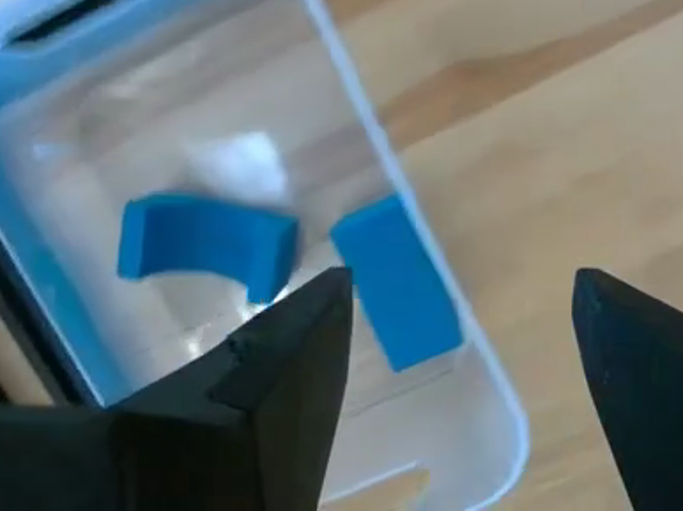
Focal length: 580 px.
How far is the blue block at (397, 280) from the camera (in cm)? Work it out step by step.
Actual span ≈ 6.3 cm
Endpoints: (365, 209), (431, 357)
Apparent span = √((431 − 365)² + (357 − 209)²) = 162 px
Distance = focal length × actual span ÷ apparent span = 580 × 6.3 ÷ 162 = 22.6 cm
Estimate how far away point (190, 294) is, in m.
0.25
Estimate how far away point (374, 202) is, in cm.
24.5
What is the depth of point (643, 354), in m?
0.08
